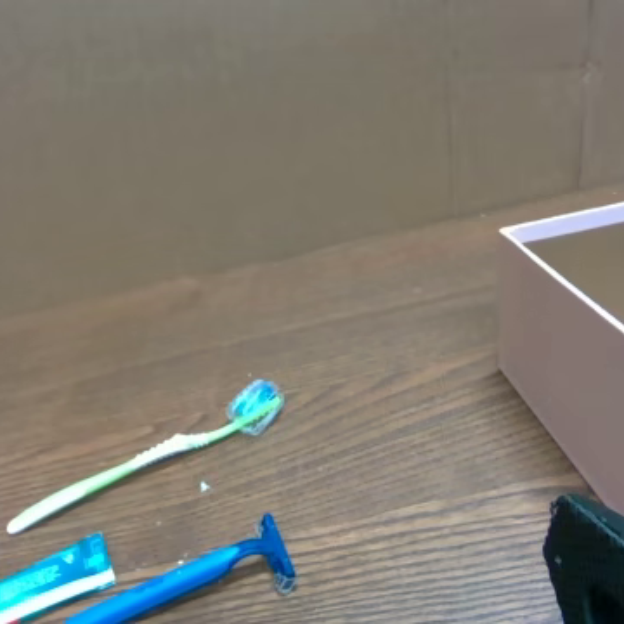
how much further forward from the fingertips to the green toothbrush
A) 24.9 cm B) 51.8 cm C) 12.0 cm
A

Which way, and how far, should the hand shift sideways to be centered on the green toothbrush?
1.3 cm left

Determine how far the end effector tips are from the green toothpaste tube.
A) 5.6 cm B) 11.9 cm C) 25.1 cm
C

